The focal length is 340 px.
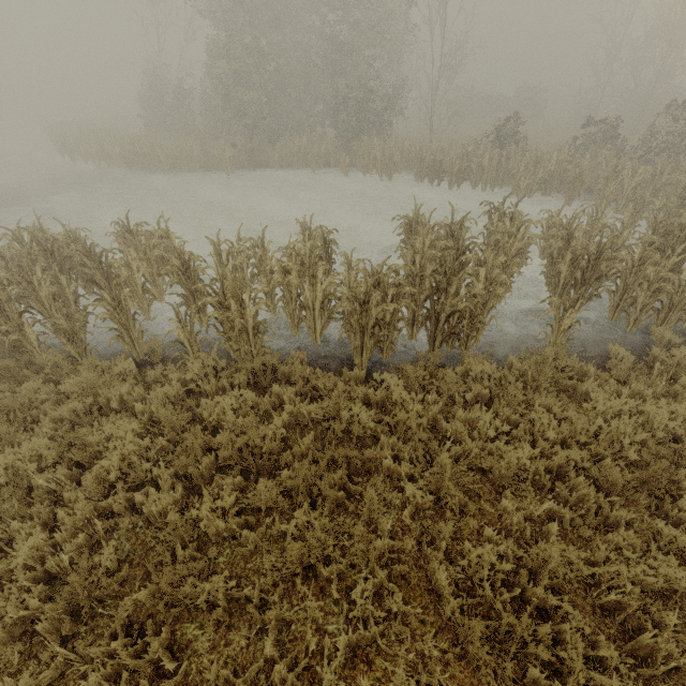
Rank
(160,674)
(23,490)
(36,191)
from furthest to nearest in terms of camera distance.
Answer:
(36,191) → (23,490) → (160,674)

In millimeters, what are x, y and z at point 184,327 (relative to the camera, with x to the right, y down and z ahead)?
(-2760, -271, 5988)

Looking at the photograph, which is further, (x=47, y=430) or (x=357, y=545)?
(x=47, y=430)

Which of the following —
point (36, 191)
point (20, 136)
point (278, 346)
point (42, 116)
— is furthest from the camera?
point (42, 116)

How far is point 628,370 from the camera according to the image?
621 centimetres

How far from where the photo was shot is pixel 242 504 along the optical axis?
4191 millimetres

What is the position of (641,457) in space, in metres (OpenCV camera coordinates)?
(4.05, 1.55, 4.66)

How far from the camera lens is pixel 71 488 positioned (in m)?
4.52

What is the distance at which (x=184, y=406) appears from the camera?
5.49 meters

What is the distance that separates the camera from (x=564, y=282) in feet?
24.1

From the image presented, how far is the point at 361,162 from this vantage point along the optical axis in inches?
811

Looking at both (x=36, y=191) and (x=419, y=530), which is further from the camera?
(x=36, y=191)

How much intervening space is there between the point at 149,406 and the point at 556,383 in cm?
673

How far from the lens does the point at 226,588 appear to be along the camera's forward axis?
3684 millimetres

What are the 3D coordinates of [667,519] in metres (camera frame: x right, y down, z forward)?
(3.83, 2.08, 4.05)

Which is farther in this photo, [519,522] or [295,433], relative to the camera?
[295,433]

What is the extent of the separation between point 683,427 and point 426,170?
16.5 meters

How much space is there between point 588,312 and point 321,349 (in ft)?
20.5

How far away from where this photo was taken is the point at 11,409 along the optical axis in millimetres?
5348

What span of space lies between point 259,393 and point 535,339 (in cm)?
564

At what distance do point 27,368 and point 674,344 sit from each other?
39.9 ft

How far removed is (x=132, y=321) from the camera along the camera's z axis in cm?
641
